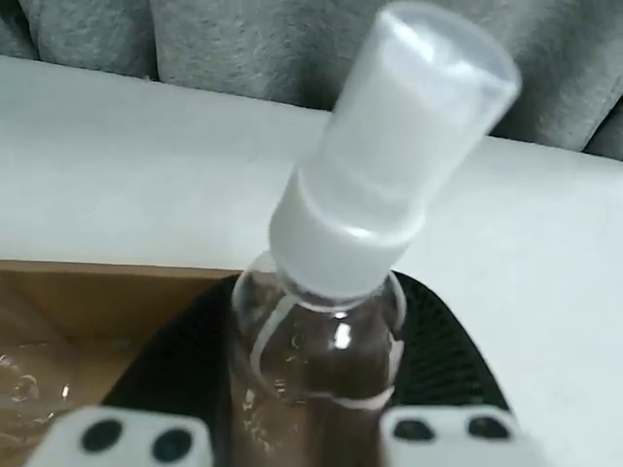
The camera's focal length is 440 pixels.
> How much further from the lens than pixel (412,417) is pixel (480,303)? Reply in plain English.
Roughly 13.7 cm.
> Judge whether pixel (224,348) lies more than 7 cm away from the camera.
Yep
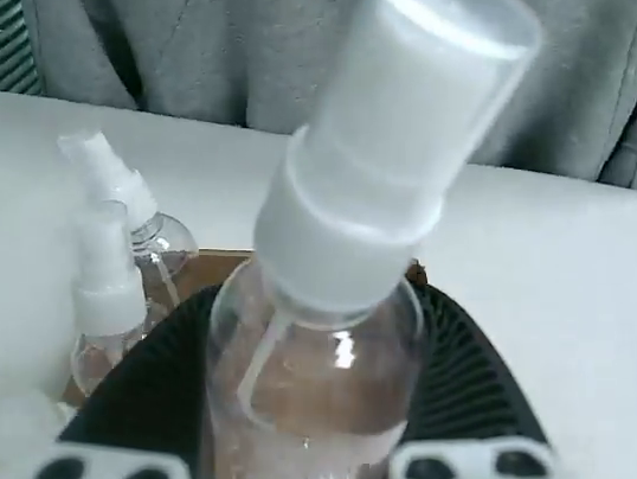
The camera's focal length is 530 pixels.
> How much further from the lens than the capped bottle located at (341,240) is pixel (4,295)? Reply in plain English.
Roughly 26.1 cm.
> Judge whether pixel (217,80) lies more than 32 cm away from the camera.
Yep
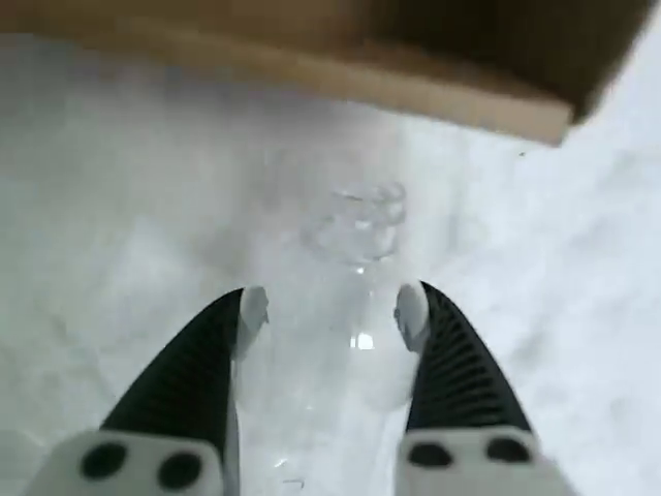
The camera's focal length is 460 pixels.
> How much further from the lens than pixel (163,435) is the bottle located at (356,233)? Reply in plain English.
Roughly 5.1 cm.
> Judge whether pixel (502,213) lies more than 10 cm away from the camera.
Yep
